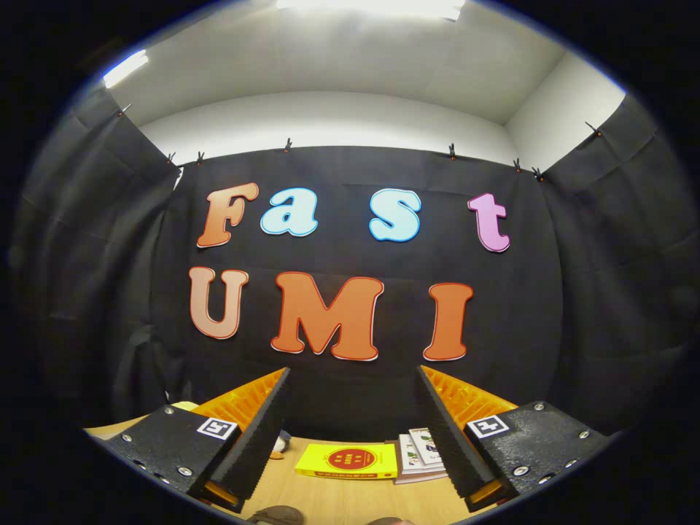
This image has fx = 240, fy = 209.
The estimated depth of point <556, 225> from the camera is 923 mm.
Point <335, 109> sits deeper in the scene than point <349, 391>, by 1087 mm.
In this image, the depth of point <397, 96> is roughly 1954 mm.
